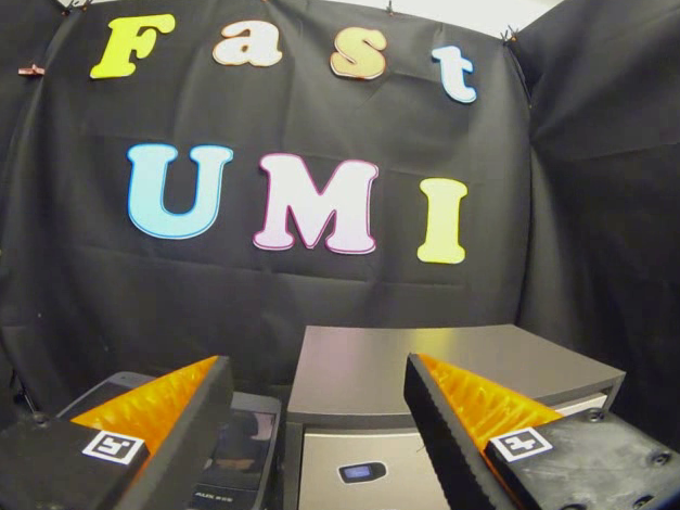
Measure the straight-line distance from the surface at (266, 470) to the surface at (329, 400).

26.7 centimeters

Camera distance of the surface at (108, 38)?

85.9 centimeters

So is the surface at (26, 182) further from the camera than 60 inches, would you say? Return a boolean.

False

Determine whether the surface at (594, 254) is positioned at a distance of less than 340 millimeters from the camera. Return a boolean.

False

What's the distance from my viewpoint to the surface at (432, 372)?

13.8 centimeters

